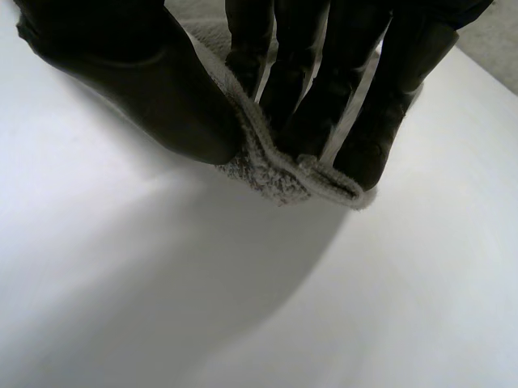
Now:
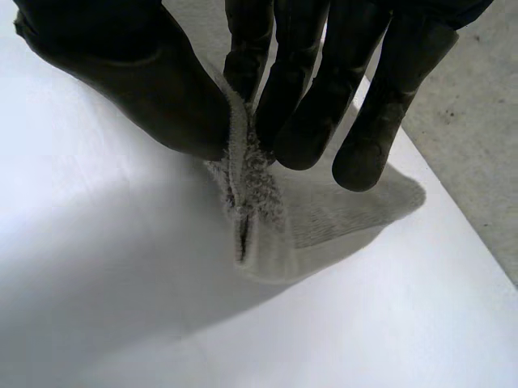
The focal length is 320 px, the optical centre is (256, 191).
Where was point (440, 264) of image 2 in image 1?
[509, 146]
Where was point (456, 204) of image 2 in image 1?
[514, 94]
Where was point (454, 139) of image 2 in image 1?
[500, 28]
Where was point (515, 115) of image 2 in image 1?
out of view
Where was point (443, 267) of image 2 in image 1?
[512, 149]
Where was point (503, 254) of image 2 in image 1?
out of view
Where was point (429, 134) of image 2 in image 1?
[471, 32]
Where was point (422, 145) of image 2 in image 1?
[466, 44]
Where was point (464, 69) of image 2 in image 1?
out of view
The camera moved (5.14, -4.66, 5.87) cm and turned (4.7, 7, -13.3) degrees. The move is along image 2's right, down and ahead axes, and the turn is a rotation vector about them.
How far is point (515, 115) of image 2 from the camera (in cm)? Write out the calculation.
Match in image 1: out of view, so can't triangulate
Depth ≈ 48.4 cm
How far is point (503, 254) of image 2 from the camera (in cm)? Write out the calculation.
Match in image 1: out of view, so can't triangulate
Depth ≈ 52.5 cm
